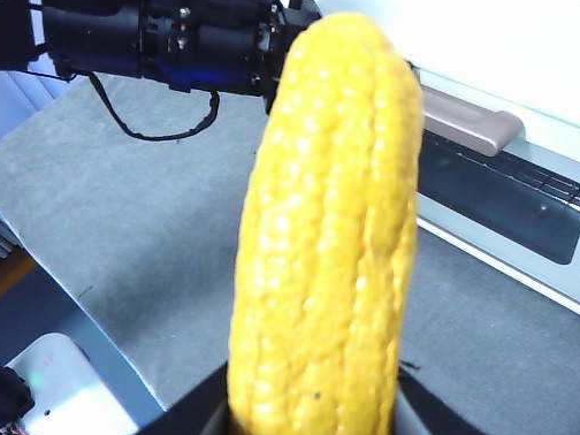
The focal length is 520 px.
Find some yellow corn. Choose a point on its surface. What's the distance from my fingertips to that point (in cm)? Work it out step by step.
Where the fingertips would meet: at (310, 372), depth ≈ 13.4 cm
Yellow corn: at (328, 230), depth ≈ 10.3 cm
Ahead = object depth - fingertip depth = 10.3 - 13.4 = -3.1 cm
Right of the fingertips ≈ 0.4 cm
Down from the fingertips ≈ -3.4 cm
Distance = sqrt(ahead^2 + right^2 + down^2) = sqrt((-3.1)^2 + 0.4^2 + (-3.4)^2) = 4.6 cm
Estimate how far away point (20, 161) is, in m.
0.701
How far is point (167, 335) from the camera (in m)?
0.503
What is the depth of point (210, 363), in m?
0.477
